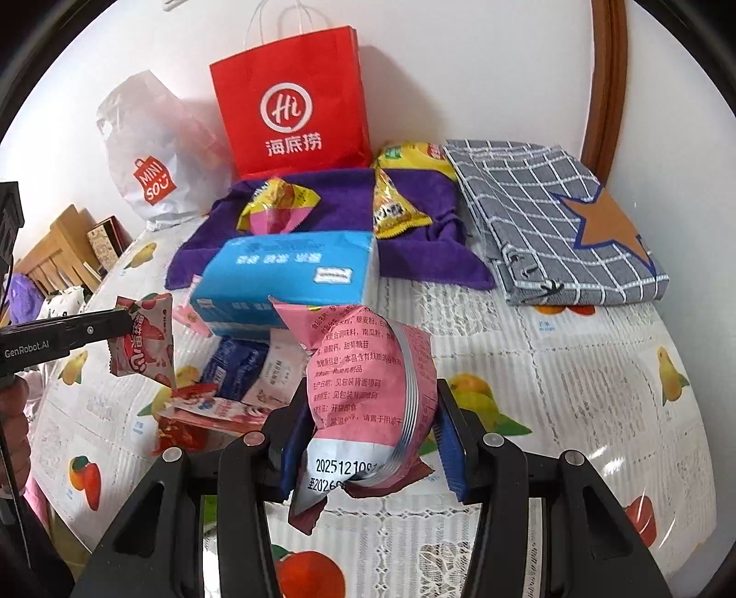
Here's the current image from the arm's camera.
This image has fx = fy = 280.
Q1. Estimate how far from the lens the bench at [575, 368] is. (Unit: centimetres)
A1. 19.3

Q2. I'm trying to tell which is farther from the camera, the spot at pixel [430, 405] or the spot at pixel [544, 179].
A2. spot at pixel [544, 179]

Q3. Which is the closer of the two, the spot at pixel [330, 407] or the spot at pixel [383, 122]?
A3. spot at pixel [330, 407]

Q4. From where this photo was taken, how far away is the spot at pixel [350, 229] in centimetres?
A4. 33.8

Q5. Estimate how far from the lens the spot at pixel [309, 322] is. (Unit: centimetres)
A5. 9.5

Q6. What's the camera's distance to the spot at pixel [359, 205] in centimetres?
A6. 37.6

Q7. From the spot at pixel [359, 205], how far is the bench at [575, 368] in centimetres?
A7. 32.9

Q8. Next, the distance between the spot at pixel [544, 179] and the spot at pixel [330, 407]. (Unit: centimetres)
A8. 45.7

